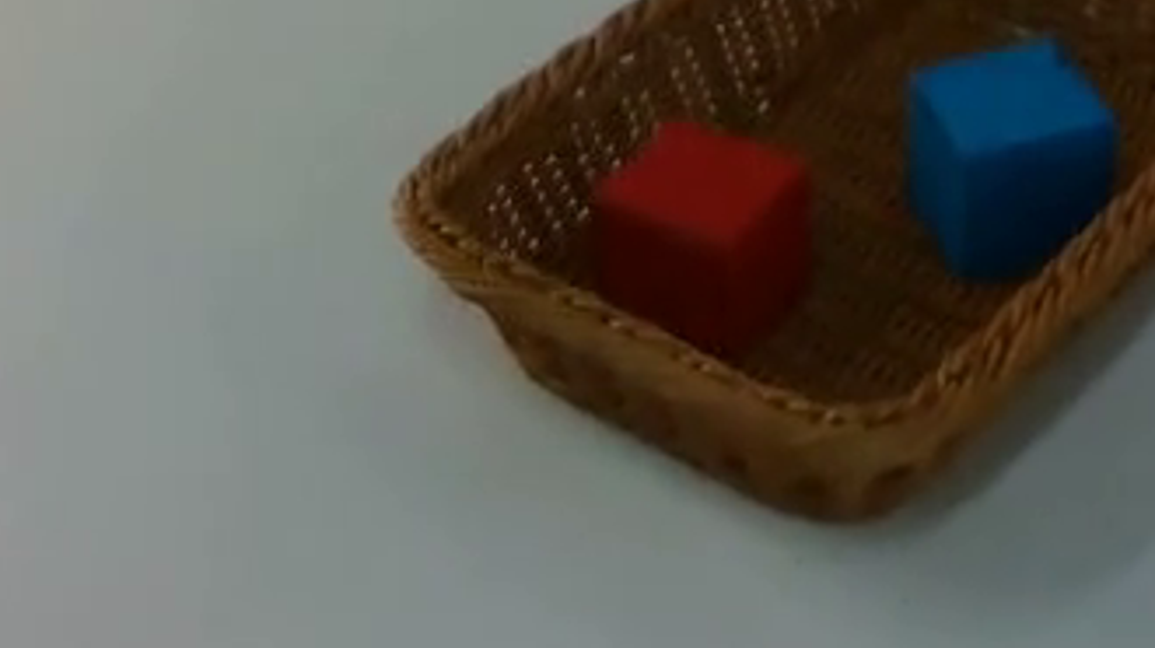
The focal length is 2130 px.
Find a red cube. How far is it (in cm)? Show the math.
Position in the image: (708, 218)
Endpoints: (608, 183), (805, 282)
Apparent size = sqrt((805 - 608)^2 + (282 - 183)^2) = 220 px
Physical size: about 7.1 cm
Depth = focal length * physical size / apparent size = 2130 * 7.1 / 220 = 68.7 cm
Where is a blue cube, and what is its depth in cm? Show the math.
Position in the image: (1009, 138)
Endpoints: (911, 161), (1118, 161)
Apparent size = 1118 - 911 = 207 px
Physical size: about 6.4 cm
Depth = focal length * physical size / apparent size = 2130 * 6.4 / 207 = 65.9 cm
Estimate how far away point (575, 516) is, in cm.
62.8
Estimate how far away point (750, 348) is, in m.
0.658
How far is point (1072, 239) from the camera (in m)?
0.607
